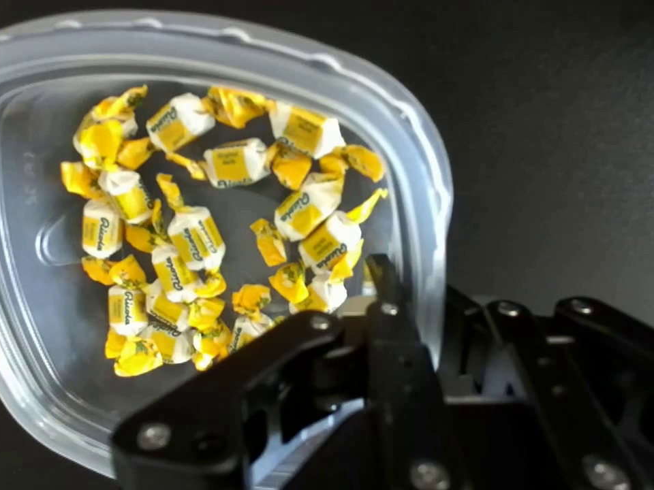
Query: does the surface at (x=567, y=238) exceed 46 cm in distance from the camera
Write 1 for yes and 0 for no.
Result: 0
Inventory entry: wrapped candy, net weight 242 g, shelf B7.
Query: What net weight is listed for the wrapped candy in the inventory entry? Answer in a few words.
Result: 242 g
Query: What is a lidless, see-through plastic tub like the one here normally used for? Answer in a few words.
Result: Storing food or small items
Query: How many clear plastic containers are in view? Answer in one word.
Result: One
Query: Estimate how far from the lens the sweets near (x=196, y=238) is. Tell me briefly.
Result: The depth of the sweets near (x=196, y=238) is 19.2 cm.
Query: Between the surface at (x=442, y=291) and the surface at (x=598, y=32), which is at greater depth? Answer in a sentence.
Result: Of the surface at (x=442, y=291) and the surface at (x=598, y=32), the more distant from the viewpoint is the surface at (x=598, y=32).
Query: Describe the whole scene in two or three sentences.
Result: A clear plastic container with rounded corners sits on a dark surface, holding a group of sweets in yellow and white twist wrappers. Black mechanical gripper parts with visible screws reach in from the bottom of the view and cover part of the container.
